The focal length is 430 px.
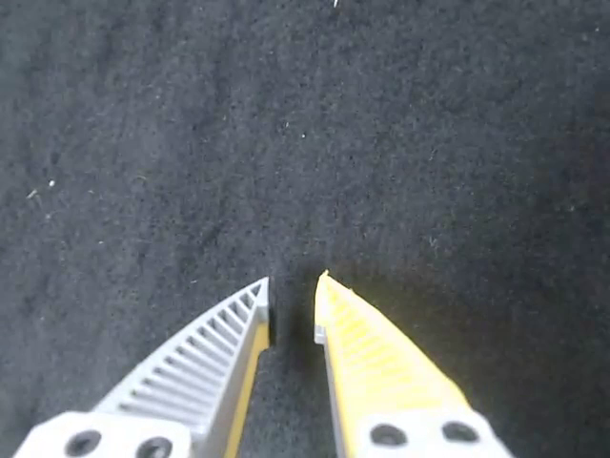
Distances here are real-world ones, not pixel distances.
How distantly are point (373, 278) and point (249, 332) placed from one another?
0.154ft

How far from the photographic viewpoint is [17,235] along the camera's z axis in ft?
0.465

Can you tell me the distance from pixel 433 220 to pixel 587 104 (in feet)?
0.203

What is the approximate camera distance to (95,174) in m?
0.142

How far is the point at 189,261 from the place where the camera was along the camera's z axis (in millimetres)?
137

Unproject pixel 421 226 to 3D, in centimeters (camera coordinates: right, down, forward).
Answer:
(3.7, -0.1, 13.5)

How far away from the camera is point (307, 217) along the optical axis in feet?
0.448

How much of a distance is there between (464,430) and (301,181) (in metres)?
0.085

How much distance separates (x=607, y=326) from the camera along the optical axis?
129mm

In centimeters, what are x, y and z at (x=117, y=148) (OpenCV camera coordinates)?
(-6.1, -2.6, 14.2)

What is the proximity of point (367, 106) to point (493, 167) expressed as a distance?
44mm

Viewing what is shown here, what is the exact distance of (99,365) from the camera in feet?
0.446

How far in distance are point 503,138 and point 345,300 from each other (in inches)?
2.91

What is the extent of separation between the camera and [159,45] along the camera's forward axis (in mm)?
143

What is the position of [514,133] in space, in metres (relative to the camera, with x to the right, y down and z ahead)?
(0.066, -0.030, 0.137)

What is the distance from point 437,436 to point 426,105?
101 mm

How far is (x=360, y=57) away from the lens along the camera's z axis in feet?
0.463

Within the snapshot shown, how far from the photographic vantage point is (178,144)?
140mm
